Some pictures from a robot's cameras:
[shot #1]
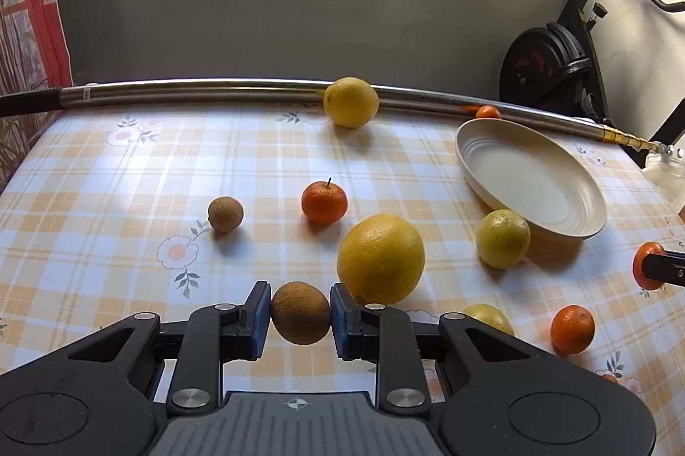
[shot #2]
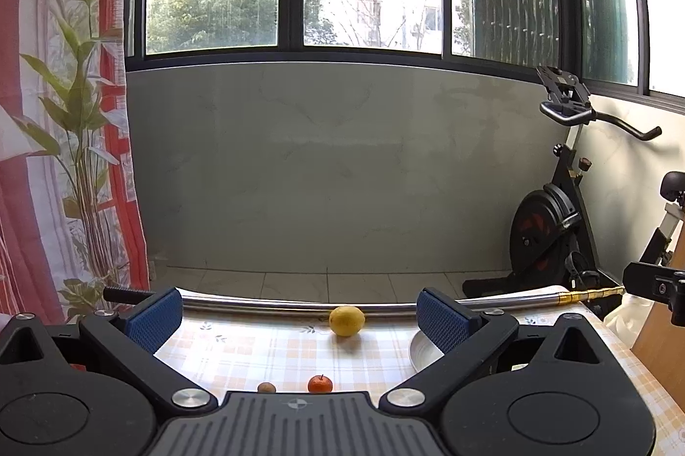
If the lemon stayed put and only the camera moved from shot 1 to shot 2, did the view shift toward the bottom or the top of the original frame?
the top
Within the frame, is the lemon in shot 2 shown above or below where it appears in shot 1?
below
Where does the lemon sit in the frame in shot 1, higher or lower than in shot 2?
higher
